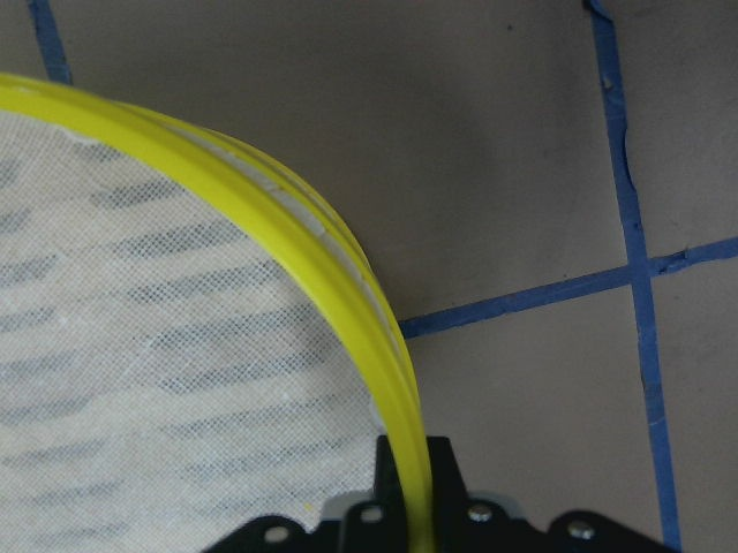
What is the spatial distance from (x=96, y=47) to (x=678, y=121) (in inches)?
10.63

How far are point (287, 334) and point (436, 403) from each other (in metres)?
0.146

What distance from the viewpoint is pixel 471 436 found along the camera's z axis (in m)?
0.282

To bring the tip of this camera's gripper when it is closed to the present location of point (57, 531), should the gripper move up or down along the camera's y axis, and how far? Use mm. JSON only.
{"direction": "down", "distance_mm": 22}

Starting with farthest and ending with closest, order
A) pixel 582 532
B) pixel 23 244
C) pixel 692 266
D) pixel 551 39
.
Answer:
pixel 692 266, pixel 551 39, pixel 23 244, pixel 582 532

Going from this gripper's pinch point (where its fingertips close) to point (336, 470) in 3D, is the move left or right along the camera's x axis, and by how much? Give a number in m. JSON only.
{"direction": "left", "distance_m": 0.022}

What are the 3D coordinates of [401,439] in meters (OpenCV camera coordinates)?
(0.007, 0.039, 0.128)

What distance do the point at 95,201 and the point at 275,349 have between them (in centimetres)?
6.2

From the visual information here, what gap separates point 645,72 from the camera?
25.0 cm

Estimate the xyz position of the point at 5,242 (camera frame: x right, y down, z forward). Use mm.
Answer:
(-100, -9, 146)

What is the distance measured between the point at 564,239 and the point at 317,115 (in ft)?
0.436

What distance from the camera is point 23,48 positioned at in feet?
0.766

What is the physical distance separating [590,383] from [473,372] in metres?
0.063

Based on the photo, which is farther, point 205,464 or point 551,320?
point 551,320

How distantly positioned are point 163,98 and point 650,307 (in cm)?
25.7

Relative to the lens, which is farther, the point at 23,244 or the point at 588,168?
the point at 588,168

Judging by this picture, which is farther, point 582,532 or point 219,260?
point 219,260

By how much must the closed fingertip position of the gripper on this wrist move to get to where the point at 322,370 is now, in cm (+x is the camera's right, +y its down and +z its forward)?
(-2.6, -3.1, -0.5)

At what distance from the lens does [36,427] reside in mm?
159

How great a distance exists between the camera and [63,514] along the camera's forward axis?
164mm

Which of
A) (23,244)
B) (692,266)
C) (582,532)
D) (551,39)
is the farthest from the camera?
(692,266)

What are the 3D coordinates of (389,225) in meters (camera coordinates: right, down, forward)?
(0.009, -0.025, 0.258)

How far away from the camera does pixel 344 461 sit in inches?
6.36

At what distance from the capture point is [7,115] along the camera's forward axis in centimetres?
13.2

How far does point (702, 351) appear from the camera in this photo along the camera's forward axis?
28.0cm

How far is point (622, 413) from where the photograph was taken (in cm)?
28.4

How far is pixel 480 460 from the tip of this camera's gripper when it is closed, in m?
0.139
